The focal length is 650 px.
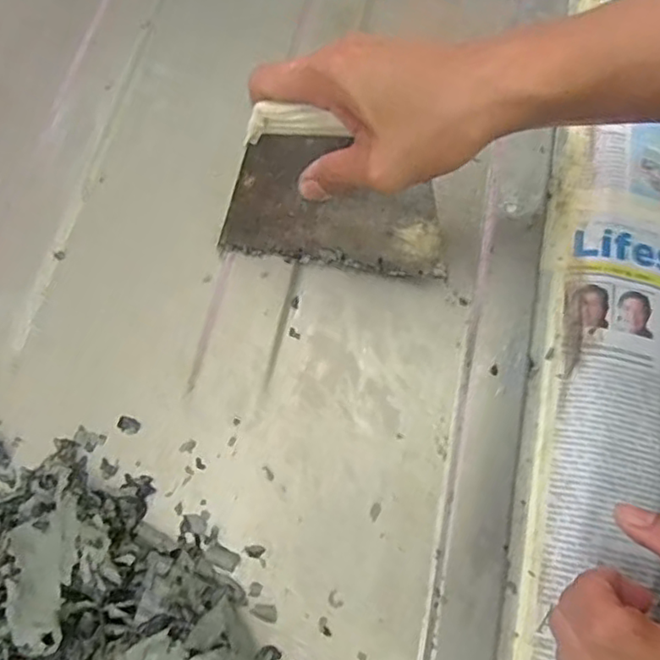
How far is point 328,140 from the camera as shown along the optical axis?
360mm

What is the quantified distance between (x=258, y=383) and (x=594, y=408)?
197mm

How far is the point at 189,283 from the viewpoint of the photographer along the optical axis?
407 millimetres

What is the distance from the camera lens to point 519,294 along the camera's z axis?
1.332ft

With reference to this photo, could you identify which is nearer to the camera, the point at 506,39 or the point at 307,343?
the point at 506,39

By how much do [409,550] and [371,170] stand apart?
0.671ft

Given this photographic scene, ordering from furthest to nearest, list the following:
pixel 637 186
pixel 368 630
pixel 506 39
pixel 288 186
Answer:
pixel 637 186
pixel 288 186
pixel 368 630
pixel 506 39

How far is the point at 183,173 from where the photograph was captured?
428 mm

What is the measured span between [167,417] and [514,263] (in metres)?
0.234

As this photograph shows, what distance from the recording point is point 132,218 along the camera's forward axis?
1.387 ft

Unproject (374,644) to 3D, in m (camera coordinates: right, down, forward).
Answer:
(0.023, 0.165, 0.340)

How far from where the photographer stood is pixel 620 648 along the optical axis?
266mm

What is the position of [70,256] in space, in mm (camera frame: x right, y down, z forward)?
(-166, -47, 416)

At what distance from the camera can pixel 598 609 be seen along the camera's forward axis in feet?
0.878

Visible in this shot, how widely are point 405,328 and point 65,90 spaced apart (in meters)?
0.295

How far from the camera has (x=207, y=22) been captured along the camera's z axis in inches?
18.88

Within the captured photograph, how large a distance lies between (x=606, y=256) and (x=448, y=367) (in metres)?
0.127

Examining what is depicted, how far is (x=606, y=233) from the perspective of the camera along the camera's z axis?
1.365 ft

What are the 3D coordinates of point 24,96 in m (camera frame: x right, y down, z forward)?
(-0.217, -0.167, 0.461)

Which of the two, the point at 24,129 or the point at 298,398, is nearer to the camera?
the point at 298,398

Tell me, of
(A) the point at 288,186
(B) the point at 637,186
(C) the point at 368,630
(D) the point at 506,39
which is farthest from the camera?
(B) the point at 637,186

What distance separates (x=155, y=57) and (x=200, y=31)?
40mm

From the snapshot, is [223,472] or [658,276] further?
[658,276]
